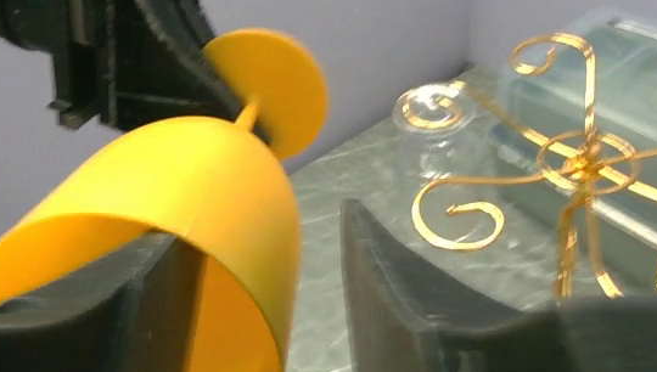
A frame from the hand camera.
1. Which is at a greater distance from the camera, the surface at (650, 31) or the surface at (267, 107)?
surface at (650, 31)
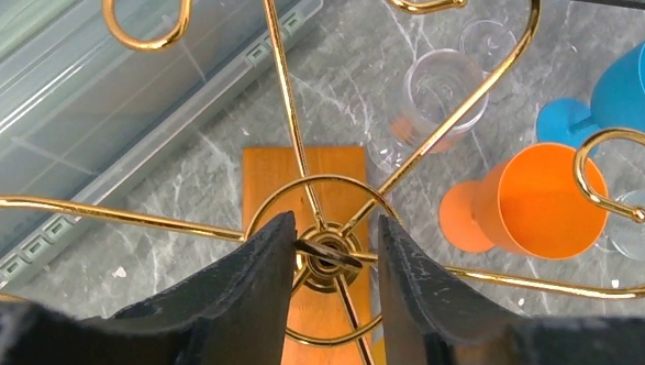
2. Which is at a greater distance from the camera, the surface at (403, 306) or the surface at (112, 131)?
surface at (112, 131)
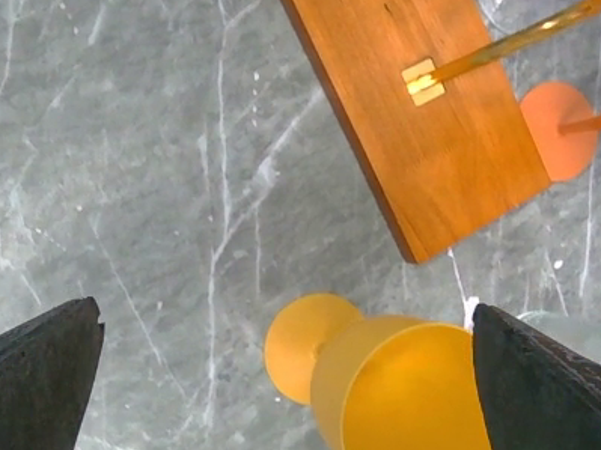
3. Which is at a greater distance from the camera, the surface at (139, 97) or the surface at (318, 401)?
surface at (139, 97)
